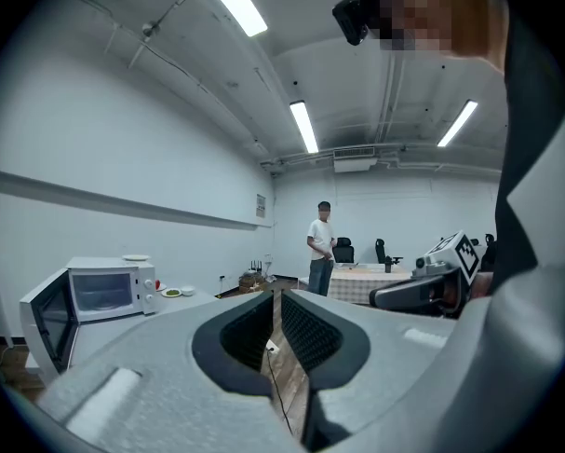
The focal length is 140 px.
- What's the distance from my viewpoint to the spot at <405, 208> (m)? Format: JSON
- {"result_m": 2.778}
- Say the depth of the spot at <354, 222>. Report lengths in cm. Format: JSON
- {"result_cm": 324.7}
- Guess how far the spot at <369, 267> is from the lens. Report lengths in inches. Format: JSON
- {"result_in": 70.2}
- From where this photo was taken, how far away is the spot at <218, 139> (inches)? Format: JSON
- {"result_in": 80.9}
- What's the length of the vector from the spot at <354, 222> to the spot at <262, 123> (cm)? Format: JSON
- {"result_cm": 298.2}
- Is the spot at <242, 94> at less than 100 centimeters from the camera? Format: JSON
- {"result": false}
